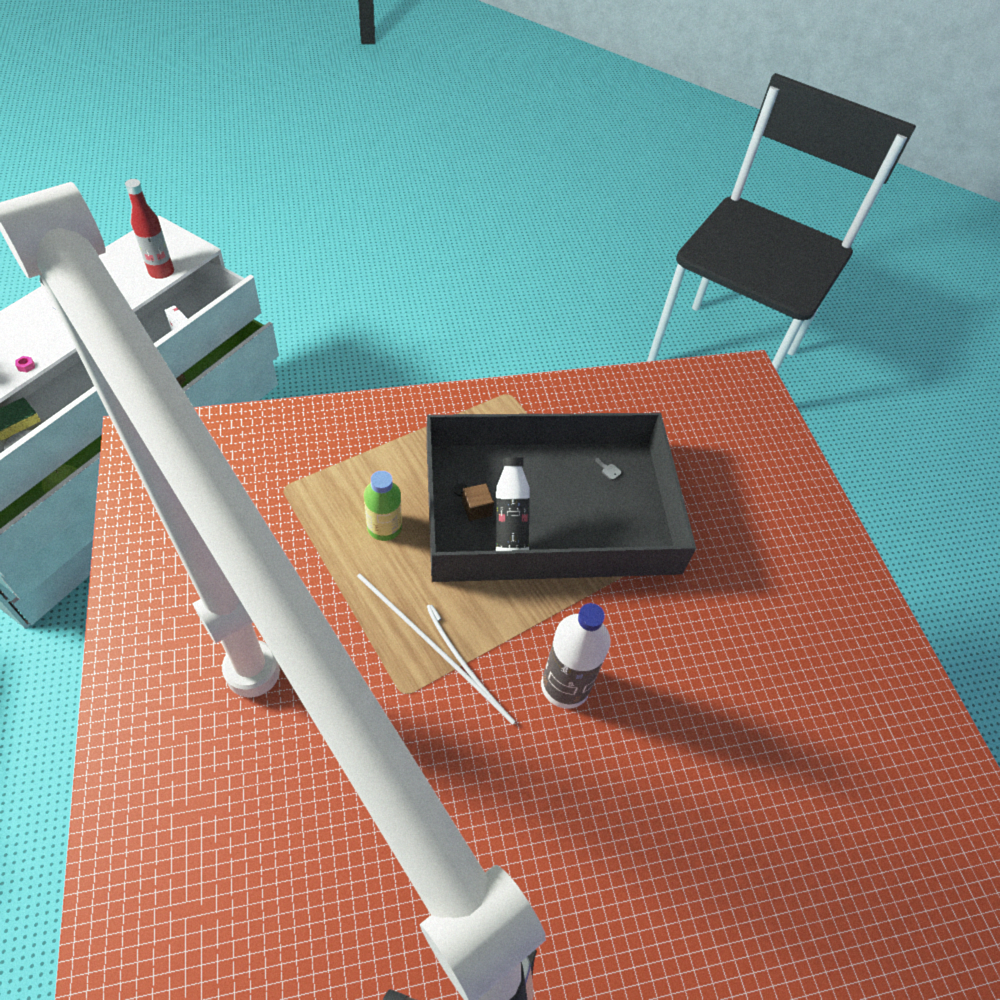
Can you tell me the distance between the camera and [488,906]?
47.7 cm

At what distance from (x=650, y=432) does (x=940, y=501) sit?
1648mm

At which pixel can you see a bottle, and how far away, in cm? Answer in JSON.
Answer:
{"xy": [383, 507], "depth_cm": 114.1}

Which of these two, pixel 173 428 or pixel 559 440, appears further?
pixel 559 440

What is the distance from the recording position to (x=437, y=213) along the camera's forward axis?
10.432 feet

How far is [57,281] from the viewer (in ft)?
1.848

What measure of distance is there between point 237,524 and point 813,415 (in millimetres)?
2515

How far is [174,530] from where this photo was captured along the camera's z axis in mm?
798

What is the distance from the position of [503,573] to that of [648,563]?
0.703ft

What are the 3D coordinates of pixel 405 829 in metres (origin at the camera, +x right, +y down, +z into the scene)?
(-0.057, 0.199, 0.485)

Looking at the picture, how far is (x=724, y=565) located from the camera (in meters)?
1.234

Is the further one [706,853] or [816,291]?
[816,291]

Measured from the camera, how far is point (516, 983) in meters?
0.522

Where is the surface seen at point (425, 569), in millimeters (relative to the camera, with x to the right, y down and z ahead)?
(-110, 103, 1186)

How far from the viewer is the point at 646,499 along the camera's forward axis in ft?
4.234

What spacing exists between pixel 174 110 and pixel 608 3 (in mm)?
2126

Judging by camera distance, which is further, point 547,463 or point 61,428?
point 61,428

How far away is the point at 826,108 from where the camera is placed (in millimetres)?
2267
